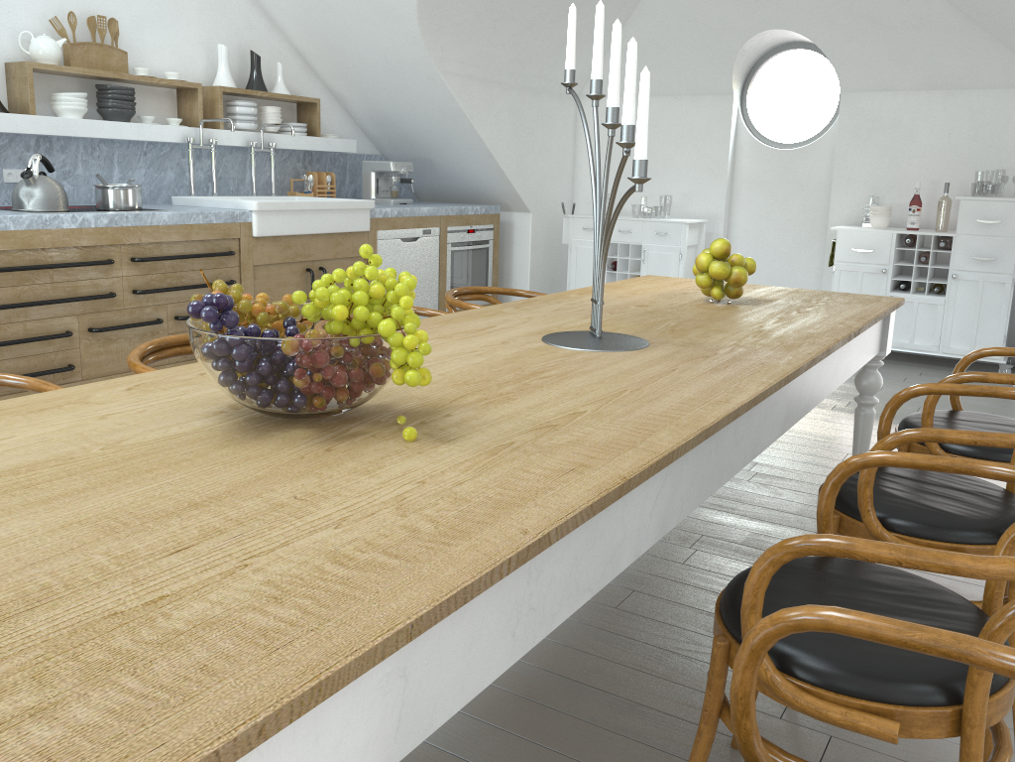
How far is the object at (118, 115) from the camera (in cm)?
501.8
